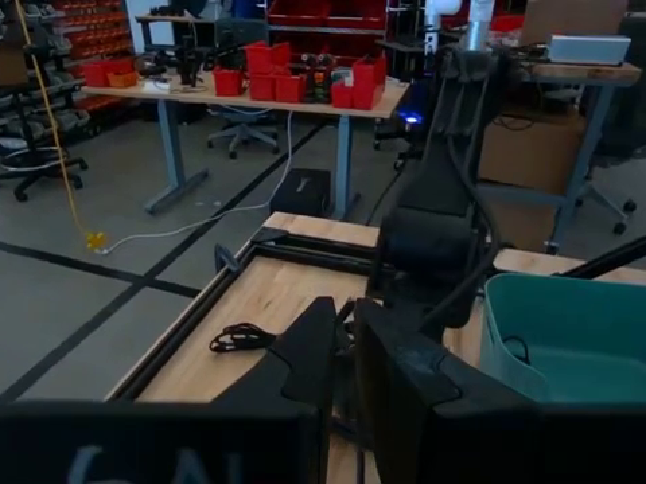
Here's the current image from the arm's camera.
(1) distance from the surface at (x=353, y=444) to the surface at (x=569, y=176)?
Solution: 220 cm.
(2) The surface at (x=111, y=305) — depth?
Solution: 207 cm.
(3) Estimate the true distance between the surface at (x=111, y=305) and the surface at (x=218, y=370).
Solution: 171 cm.
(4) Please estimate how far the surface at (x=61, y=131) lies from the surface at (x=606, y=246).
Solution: 448 cm.
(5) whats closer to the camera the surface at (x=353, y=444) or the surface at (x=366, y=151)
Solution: The surface at (x=353, y=444).
